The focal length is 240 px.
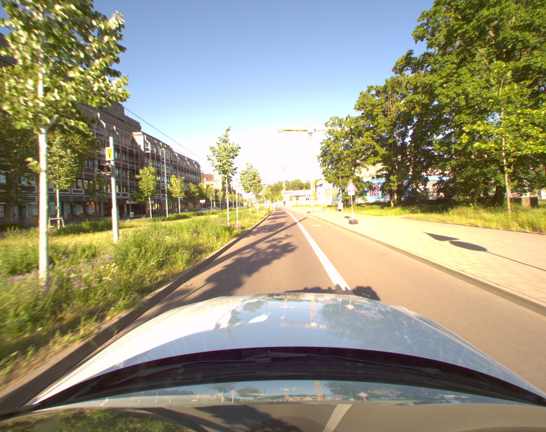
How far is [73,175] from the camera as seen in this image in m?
16.1

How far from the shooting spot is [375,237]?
942 centimetres

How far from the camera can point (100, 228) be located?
16.4 metres

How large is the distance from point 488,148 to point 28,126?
15.3 meters

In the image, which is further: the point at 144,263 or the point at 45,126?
the point at 144,263

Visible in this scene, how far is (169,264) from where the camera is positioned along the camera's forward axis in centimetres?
557

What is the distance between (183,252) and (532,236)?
11.0 metres

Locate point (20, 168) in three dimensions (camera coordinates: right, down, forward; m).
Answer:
(-25.74, -4.87, 25.00)

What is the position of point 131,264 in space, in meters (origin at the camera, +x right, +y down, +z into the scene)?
(-3.12, 1.05, 5.41)

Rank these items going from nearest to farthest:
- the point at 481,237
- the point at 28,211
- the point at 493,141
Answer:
1. the point at 481,237
2. the point at 493,141
3. the point at 28,211

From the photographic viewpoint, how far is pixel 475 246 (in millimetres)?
6620

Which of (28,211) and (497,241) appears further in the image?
(28,211)

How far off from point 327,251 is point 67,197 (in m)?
47.9

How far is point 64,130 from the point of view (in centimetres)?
420

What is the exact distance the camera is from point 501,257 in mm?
5340

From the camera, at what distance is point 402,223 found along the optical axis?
45.2 feet

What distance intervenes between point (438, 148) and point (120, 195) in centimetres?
6075

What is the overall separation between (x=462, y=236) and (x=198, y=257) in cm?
897

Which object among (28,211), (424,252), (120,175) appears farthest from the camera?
(120,175)

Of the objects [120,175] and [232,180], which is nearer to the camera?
[232,180]

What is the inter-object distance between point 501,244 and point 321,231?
25.1 ft

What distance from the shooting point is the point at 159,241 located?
5.87 metres

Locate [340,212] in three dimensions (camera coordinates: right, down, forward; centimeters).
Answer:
(910, -53, 3115)
